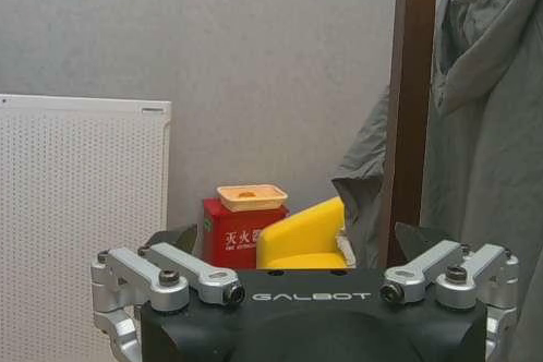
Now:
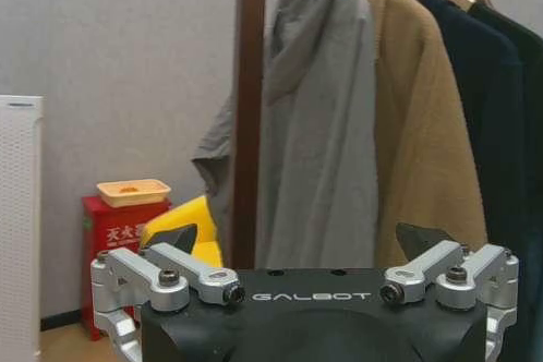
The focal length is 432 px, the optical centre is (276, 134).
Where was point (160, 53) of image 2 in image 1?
[280, 58]
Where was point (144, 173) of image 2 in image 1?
[263, 178]
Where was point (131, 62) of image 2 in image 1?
[251, 67]
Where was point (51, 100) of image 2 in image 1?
[178, 105]
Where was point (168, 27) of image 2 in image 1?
[288, 32]
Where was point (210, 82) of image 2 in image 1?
[329, 86]
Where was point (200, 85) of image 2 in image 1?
[318, 90]
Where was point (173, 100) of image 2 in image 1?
[291, 106]
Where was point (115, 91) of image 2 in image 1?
[235, 96]
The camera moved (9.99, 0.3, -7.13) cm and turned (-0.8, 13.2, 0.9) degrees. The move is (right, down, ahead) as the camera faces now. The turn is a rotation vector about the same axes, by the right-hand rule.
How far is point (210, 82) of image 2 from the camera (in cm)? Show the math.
In image 1: (329, 86)
Lens distortion: small
Corrected for the turn = (329, 86) rotated by (0.8, -13.2, -0.9) degrees = (228, 80)
Disparity in x = 228 - 210 = 18 px
Pixels from centre = 228 - 276 = -48 px
Depth = (focal length · move right - pixels from centre · move ahead) / disparity = (432 · 9.99 - (-48) · (-7.13)) / 18 = (4315.68 - 342.24) / 18 = 3973.44 / 18 = 220.7 cm
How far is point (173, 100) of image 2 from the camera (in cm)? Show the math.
In image 1: (291, 106)
Lens distortion: small
Corrected for the turn = (291, 106) rotated by (0.8, -13.2, -0.9) degrees = (190, 100)
Disparity in x = 190 - 173 = 17 px
Pixels from centre = 190 - 276 = -86 px
Depth = (focal length · move right - pixels from centre · move ahead) / disparity = (432 · 9.99 - (-86) · (-7.13)) / 17 = (4315.68 - 613.18) / 17 = 3702.5 / 17 = 217.8 cm
